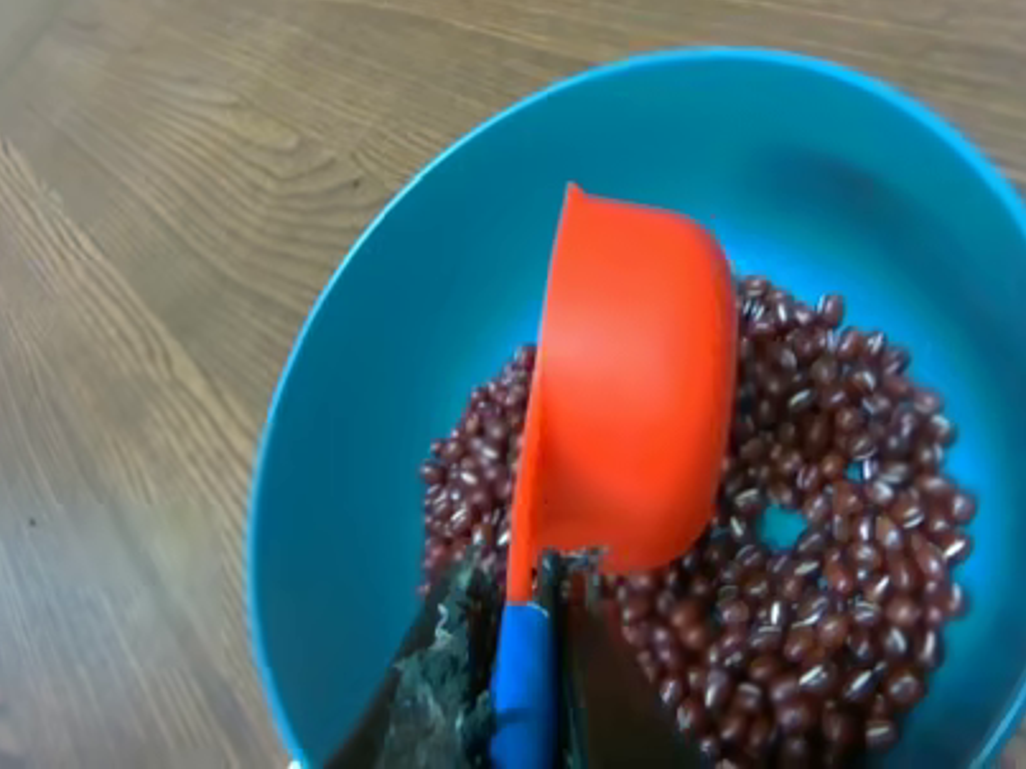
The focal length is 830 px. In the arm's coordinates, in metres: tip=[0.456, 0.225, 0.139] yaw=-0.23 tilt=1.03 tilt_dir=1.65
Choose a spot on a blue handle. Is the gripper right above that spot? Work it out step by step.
Blue handle: at (528, 663)
Going straight down, the gripper lands at: (743, 687)
Offset right in the image ≈ 0.010 m, after correcting for the viewing angle (in raw pixels, the point is left of the landing spot)
Offset up in the image ≈ -0.008 m, after correcting for the viewing angle (in raw pixels, the point is above the landing spot)
Image right, in the arm's axes = (cos(yaw), sin(yaw)) = (cos(-0.23), sin(-0.23)) = (0.974, -0.228)
Image up, in the arm's axes = (-sin(yaw), cos(yaw)) = (0.228, 0.974)
Move = offset right × image right + offset up × image up = 0.010 × (0.974, -0.228) + (-0.008) × (0.228, 0.974) = (0.008, -0.010) m
Goal = tip + move = (0.456, 0.225) + (0.008, -0.010) = (0.464, 0.215) m
Length of the move = √(0.008² + (-0.010)²) = 0.013 m
Lined up (within 0.02 m)? 0.013 < 0.02, so yes
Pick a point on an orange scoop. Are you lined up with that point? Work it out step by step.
Orange scoop: at (635, 345)
Going straight down, the gripper lands at: (743, 687)
Offset right in the image ≈ 0.011 m, after correcting for the viewing angle (in raw pixels, the point is left of the landing spot)
Offset up in the image ≈ 0.035 m
Image right, in the arm's axes = (cos(yaw), sin(yaw)) = (cos(-0.23), sin(-0.23)) = (0.974, -0.228)
Image up, in the arm's axes = (-sin(yaw), cos(yaw)) = (0.228, 0.974)
Move = offset right × image right + offset up × image up = 0.011 × (0.974, -0.228) + 0.035 × (0.228, 0.974) = (0.019, 0.032) m
Goal = tip + move = (0.456, 0.225) + (0.019, 0.032) = (0.475, 0.257) m
Length of the move = √(0.019² + 0.032²) = 0.037 m
Lined up (within 0.02 m)? 0.037 ≥ 0.02, so no
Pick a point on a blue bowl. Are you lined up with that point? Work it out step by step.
Blue bowl: at (856, 204)
Going straight down, the gripper lands at: (743, 687)
Offset right in the image ≈ 0.041 m
Offset up in the image ≈ 0.094 m
Image right, in the arm's axes = (cos(yaw), sin(yaw)) = (cos(-0.23), sin(-0.23)) = (0.974, -0.228)
Image up, in the arm's axes = (-sin(yaw), cos(yaw)) = (0.228, 0.974)
Move = offset right × image right + offset up × image up = 0.041 × (0.974, -0.228) + 0.094 × (0.228, 0.974) = (0.061, 0.082) m
Goal = tip + move = (0.456, 0.225) + (0.061, 0.082) = (0.517, 0.307) m
Length of the move = √(0.061² + 0.082²) = 0.102 m
Lined up (within 0.02 m)? 0.102 ≥ 0.02, so no
